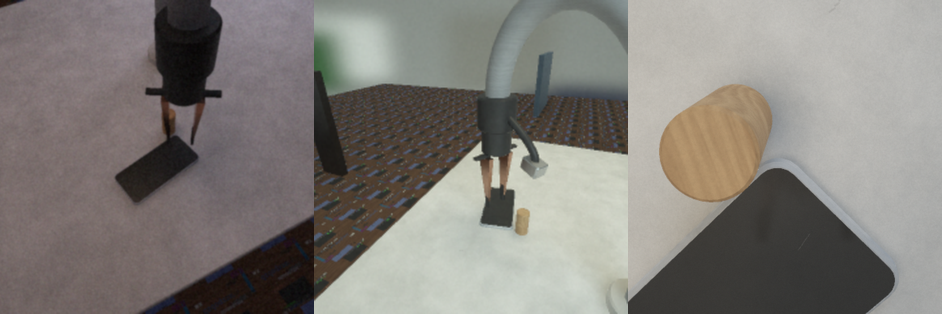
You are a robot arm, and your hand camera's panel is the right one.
Q1. How far is the spot at pixel 729,3 from the cylinder near 716,143?
[A] 0.016 m
[B] 0.067 m
[C] 0.138 m
[D] 0.032 m
A1. [B]

Q2. Along the viewing direction, how far away is the spot at pixel 799,20?
[A] 0.036 m
[B] 0.099 m
[C] 0.163 m
[D] 0.060 m
A2. [C]

Q3. Is the cylinder near 716,143 nearer the camera than the spot at pixel 919,149 is?
[A] No
[B] Yes
A3. [B]

Q4. depth of the spot at pixel 729,3
[A] 0.330 m
[B] 0.163 m
[C] 0.080 m
[D] 0.670 m
A4. [B]

Q5. Could you figure out which of the spot at pixel 789,152 and the spot at pixel 732,99 is farther away?
[A] the spot at pixel 732,99
[B] the spot at pixel 789,152
A5. [B]

Q6. What depth does the camera see the spot at pixel 807,26 at?
[A] 0.164 m
[B] 0.335 m
[C] 0.039 m
[D] 0.080 m
A6. [A]

Q7. Between the spot at pixel 807,26 and the spot at pixel 732,99, how far is it?
[A] 0.048 m
[B] 0.068 m
A7. [A]

Q8. the depth at the spot at pixel 852,11?
[A] 0.331 m
[B] 1.389 m
[C] 0.162 m
[D] 0.678 m
A8. [C]

